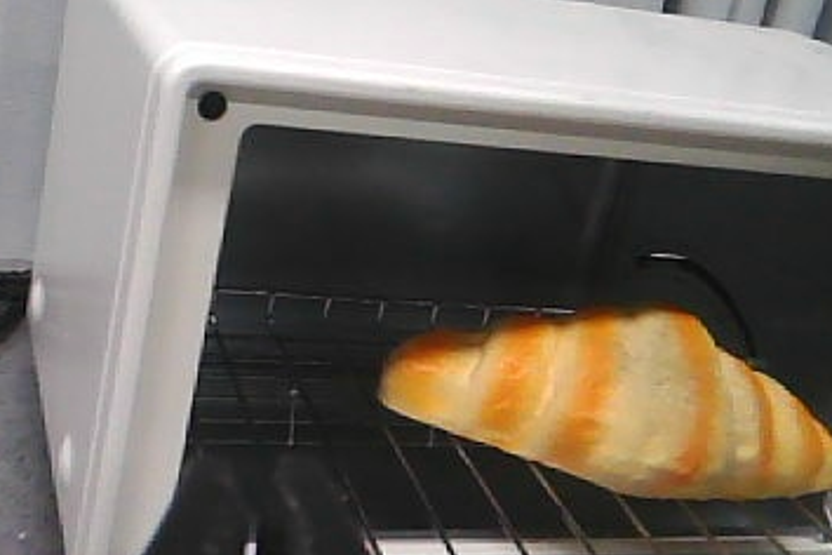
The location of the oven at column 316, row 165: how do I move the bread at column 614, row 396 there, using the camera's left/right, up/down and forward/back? left by 8 cm, up by 8 cm, forward by 19 cm
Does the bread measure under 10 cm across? yes
